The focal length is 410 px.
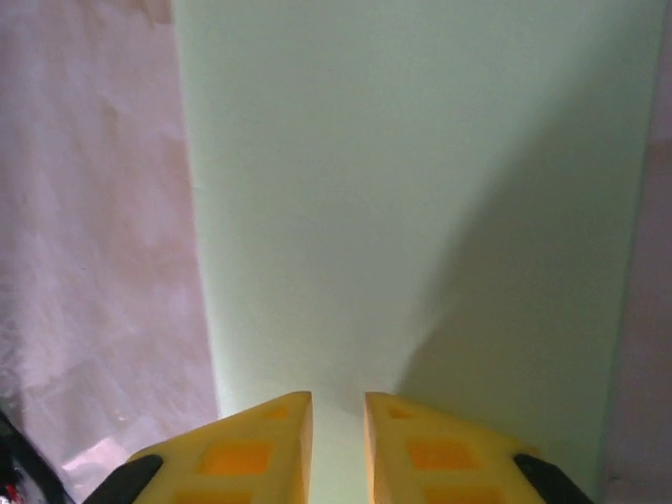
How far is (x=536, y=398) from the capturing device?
73mm

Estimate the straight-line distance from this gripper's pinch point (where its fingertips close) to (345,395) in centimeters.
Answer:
0.8

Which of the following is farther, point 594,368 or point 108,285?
point 108,285

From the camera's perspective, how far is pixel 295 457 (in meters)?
0.06

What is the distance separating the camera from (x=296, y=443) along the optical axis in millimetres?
68

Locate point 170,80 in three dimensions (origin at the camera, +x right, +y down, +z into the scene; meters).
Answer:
(-0.046, -0.048, 0.113)

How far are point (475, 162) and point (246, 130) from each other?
0.185ft

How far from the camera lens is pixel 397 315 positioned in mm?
87

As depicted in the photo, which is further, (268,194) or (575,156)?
(268,194)

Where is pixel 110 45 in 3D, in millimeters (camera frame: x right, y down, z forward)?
(-70, -65, 126)

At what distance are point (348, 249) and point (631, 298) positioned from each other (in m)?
0.05

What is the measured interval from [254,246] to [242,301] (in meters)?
0.02

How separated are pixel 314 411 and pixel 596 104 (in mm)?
91

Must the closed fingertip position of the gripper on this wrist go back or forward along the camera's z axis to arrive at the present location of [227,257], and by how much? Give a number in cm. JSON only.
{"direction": "forward", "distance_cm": 2.3}

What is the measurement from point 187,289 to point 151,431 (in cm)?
8.2

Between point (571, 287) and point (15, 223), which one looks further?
point (15, 223)

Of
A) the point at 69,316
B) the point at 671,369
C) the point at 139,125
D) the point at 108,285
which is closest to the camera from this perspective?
the point at 671,369

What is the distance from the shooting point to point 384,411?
0.08m

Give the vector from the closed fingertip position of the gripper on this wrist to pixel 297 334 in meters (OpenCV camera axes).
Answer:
(-0.011, -0.015, 0.013)

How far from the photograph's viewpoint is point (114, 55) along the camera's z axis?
12.6cm

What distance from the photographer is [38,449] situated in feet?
0.98

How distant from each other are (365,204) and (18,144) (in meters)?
0.19

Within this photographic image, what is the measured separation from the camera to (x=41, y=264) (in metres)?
0.20

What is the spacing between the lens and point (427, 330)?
0.08 meters

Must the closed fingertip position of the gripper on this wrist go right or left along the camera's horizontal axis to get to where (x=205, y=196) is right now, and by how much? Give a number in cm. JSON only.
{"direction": "left", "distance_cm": 3.7}

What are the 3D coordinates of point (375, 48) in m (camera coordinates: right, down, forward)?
(0.007, -0.038, 0.076)

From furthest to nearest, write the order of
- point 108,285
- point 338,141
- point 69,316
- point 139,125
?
point 69,316
point 108,285
point 139,125
point 338,141
